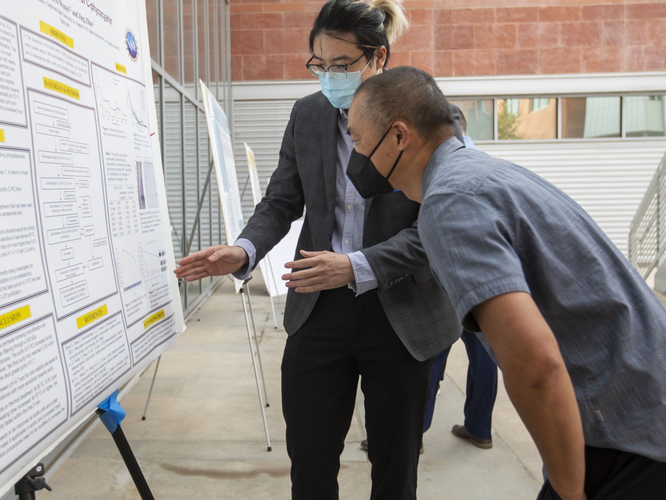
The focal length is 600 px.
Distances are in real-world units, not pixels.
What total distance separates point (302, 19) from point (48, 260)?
10025 mm

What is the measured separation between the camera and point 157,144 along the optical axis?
5.61 feet

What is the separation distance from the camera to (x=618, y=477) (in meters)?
1.09

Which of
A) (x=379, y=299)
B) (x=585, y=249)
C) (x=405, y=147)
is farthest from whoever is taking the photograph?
(x=379, y=299)

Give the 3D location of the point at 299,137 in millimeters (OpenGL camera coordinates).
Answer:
(-102, 335, -1770)

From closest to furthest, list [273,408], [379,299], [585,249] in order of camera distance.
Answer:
[585,249] → [379,299] → [273,408]

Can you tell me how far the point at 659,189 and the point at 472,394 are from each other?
15.6ft

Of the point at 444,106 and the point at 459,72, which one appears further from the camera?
the point at 459,72

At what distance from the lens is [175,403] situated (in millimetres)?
3820

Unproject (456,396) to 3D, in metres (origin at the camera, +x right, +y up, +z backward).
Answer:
(0.82, -0.97, -4.12)

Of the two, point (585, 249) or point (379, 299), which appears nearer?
point (585, 249)

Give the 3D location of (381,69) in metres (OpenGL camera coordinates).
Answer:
(0.14, 0.54, -1.79)

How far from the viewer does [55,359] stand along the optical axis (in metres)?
1.10

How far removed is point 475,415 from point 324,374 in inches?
72.9

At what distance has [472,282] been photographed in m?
0.98

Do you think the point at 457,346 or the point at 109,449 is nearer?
the point at 109,449

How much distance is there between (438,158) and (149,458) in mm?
2446

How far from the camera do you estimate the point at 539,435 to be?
3.32 ft

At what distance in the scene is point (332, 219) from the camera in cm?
171

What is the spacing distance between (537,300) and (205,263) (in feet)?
2.94

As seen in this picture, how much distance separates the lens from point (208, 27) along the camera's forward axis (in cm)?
819

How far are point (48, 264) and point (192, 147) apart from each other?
6224mm

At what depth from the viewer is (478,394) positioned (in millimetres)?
3239
